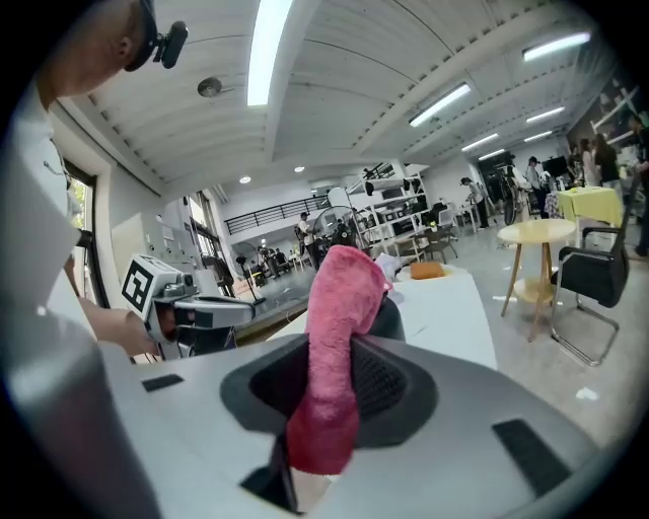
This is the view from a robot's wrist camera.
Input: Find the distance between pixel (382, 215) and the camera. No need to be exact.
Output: approx. 288 centimeters
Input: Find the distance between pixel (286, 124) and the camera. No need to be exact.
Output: approx. 184 centimeters
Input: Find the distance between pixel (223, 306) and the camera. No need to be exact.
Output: approx. 16 centimeters
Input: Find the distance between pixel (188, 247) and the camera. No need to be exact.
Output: approx. 161 centimeters
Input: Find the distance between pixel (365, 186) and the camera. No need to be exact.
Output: approx. 251 centimeters
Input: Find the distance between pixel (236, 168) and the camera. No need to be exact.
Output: approx. 214 centimeters
